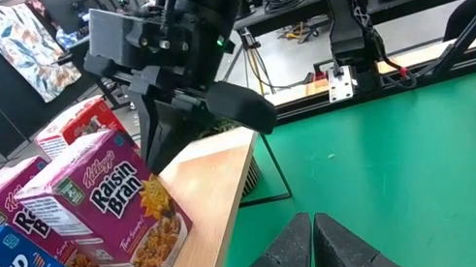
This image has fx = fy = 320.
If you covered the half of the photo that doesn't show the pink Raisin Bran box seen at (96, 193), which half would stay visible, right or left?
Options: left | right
left
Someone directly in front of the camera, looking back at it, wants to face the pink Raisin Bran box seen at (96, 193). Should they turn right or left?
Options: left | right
right
